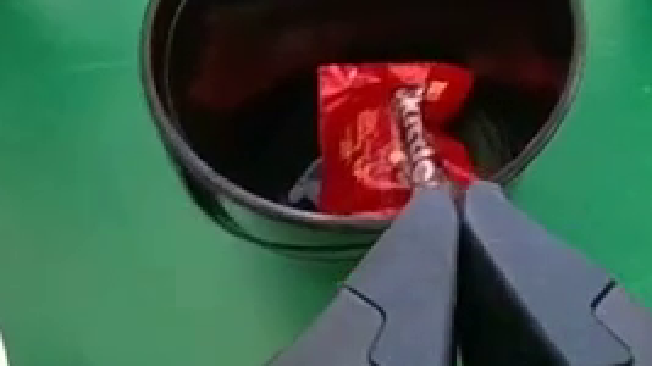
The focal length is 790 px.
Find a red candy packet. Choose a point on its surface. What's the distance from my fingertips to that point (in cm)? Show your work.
Where the fingertips would meet: at (464, 216), depth ≈ 10.9 cm
Red candy packet: at (389, 106), depth ≈ 34.0 cm
Ahead = object depth - fingertip depth = 34.0 - 10.9 = 23.1 cm
Right of the fingertips ≈ -1.0 cm
Down from the fingertips ≈ -0.8 cm
Distance = √(ahead² + right² + down²) = √(23.1² + (-1.0)² + (-0.8)²) = 23.1 cm
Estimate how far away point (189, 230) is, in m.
0.349
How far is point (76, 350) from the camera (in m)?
0.322
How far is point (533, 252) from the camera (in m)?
0.080
